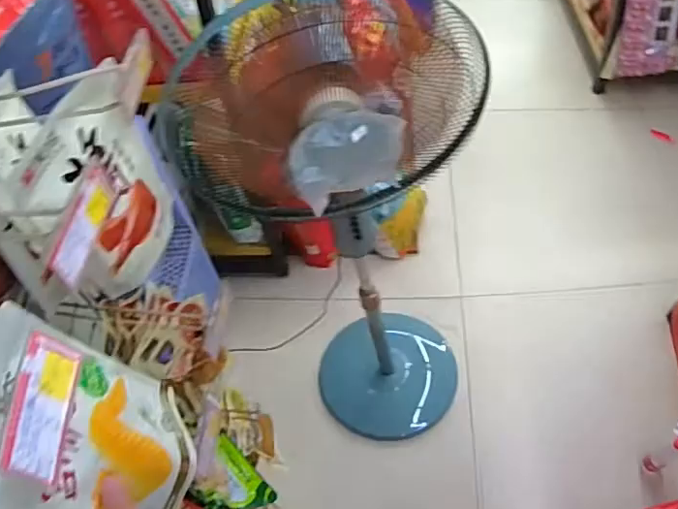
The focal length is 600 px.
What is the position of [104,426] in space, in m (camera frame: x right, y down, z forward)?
(-0.203, 0.152, 0.471)

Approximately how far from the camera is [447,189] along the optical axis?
200.2 cm

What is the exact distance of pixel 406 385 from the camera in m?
1.65

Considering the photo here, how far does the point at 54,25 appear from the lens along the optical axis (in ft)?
2.64

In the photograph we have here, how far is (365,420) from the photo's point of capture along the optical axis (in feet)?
4.99

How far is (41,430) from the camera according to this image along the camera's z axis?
0.33m

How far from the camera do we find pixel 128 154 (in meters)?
0.66

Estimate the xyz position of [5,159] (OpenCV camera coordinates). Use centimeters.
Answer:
(-35.6, -8.3, 55.5)

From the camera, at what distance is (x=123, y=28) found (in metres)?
1.09

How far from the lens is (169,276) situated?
1.36m

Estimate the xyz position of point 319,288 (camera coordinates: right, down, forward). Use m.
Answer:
(-0.057, 0.098, 1.718)

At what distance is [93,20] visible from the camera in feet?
3.55
